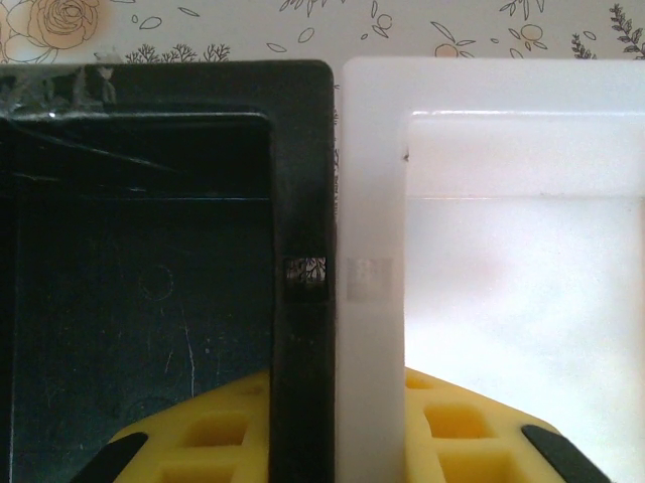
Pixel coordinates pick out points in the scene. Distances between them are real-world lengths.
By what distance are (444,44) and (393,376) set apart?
0.134 meters

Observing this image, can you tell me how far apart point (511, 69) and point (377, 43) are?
90mm

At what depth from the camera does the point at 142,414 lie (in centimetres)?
13.2

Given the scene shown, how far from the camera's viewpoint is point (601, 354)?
0.139 meters

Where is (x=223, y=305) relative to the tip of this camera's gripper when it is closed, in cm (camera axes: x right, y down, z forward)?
(-3.7, -1.3, 4.1)

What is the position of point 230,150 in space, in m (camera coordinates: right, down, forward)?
(-0.021, -0.020, 0.087)

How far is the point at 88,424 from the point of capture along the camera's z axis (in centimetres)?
13.1

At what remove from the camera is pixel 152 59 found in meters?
0.149

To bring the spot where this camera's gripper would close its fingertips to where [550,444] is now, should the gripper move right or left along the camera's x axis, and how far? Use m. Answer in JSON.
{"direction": "right", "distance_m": 0.032}

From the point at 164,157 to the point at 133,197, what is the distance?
4.7 centimetres

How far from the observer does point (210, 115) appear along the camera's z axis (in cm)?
7.2

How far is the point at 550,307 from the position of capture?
0.140 m

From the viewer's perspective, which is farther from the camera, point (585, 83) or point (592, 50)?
point (592, 50)

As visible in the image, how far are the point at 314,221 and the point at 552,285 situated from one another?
113 mm

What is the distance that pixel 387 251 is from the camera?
65mm

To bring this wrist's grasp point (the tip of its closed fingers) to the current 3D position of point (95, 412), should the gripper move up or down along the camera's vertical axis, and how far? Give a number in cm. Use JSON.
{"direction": "down", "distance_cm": 2.3}

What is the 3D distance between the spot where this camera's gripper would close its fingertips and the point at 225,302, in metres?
0.057

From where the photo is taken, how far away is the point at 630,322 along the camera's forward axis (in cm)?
14.0

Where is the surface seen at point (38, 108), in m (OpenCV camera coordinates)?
(-0.053, -0.025, 0.072)

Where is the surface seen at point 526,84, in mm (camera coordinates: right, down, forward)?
(37, -29, 71)

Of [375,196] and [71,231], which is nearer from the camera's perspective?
[375,196]

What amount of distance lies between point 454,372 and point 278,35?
0.462 ft

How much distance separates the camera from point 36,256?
0.426ft

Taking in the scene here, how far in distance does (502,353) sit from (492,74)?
0.103 m

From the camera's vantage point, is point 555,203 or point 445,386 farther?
point 555,203
